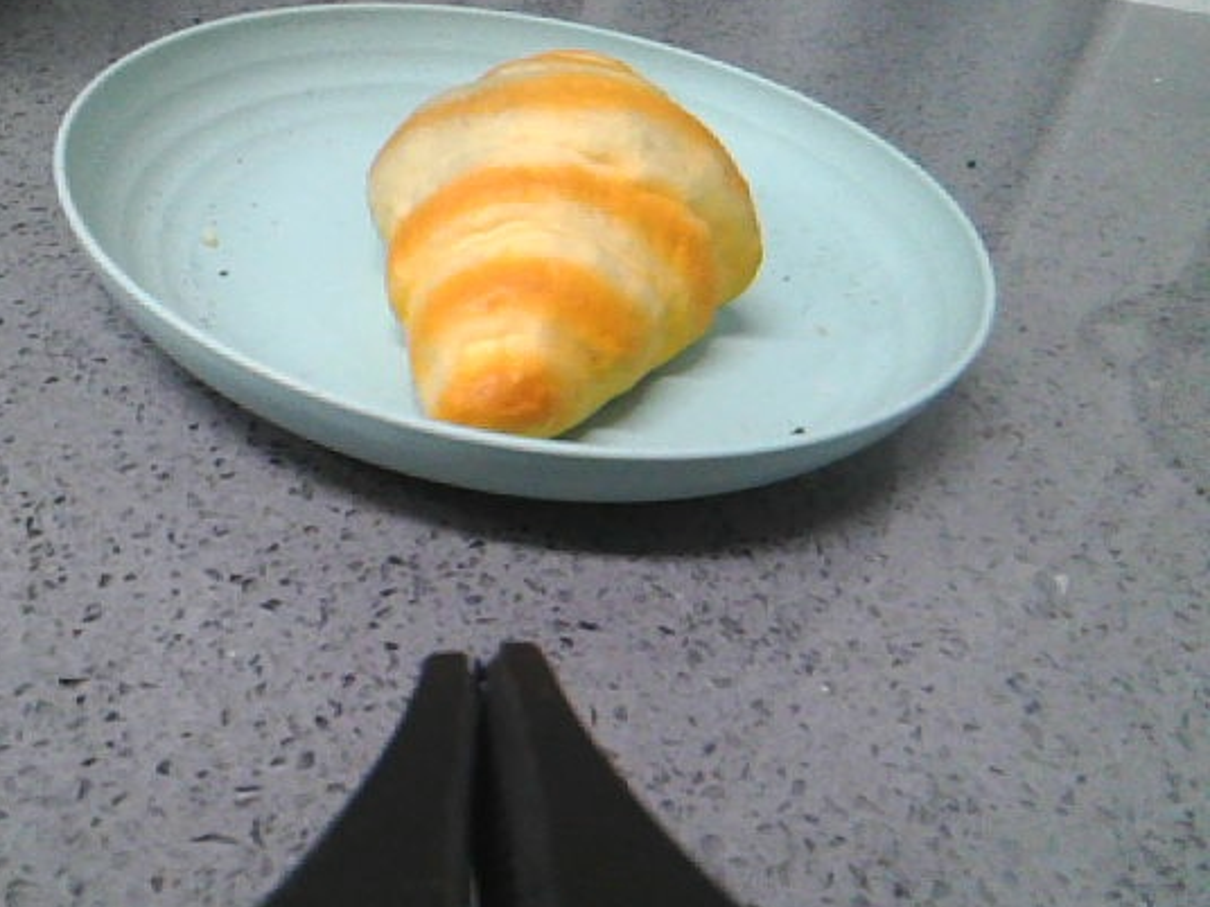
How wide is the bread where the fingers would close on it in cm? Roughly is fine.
8 centimetres
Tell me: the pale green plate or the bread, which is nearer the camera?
The bread
